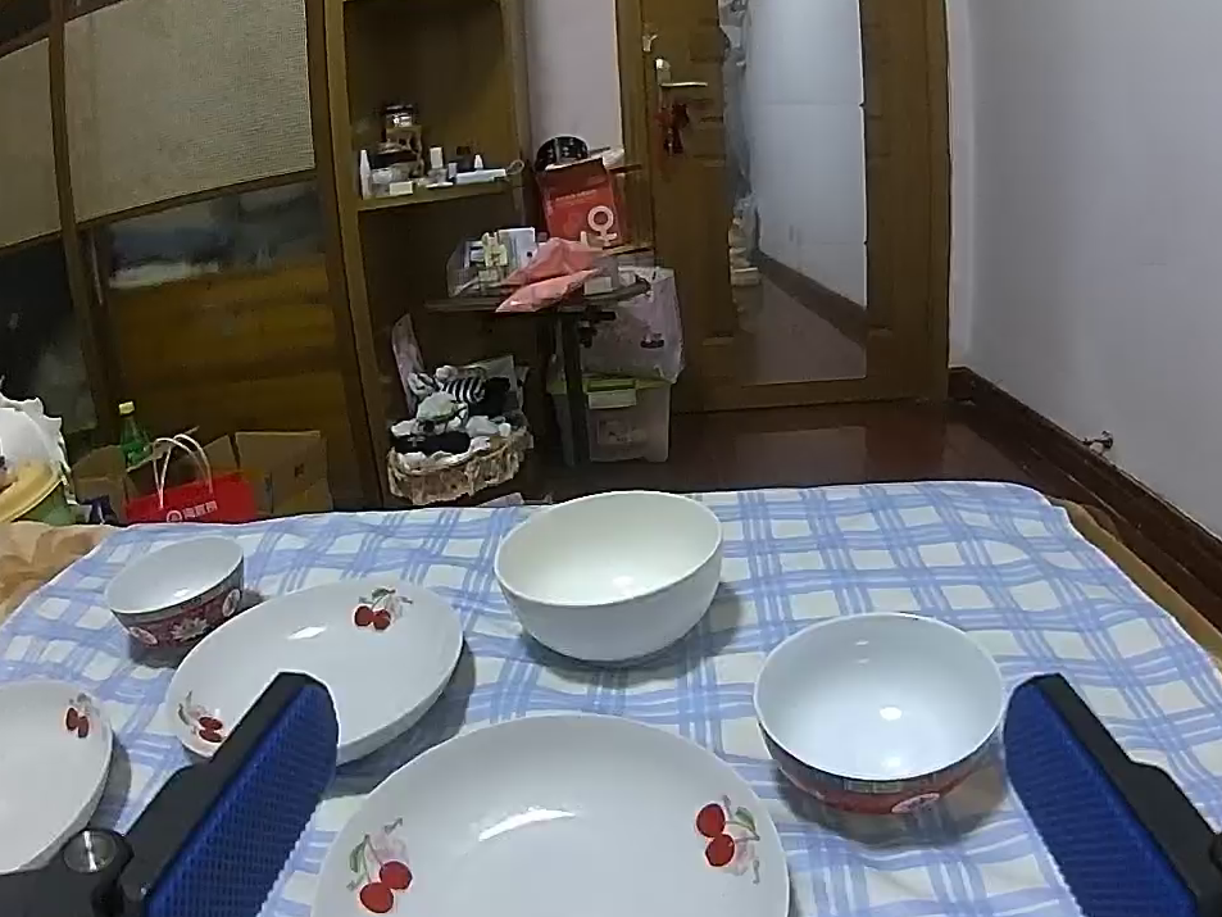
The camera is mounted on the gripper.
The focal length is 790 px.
<question>To get the red-rimmed bowl at <878, 726> over to the white bowl at <608, 573>, would it have to go right or left in the image?</question>
<answer>left</answer>
<question>Given a maximum jaw aperture of 30 centimetres, is the white bowl at <608, 573> narrow enough to be grasped between the jaws? Write 1 for yes and 0 for no.</question>
<answer>1</answer>
<question>Which way, up or down in the image, would the red-rimmed bowl at <878, 726> have to slide to end up at the white bowl at <608, 573>?</question>
<answer>up</answer>
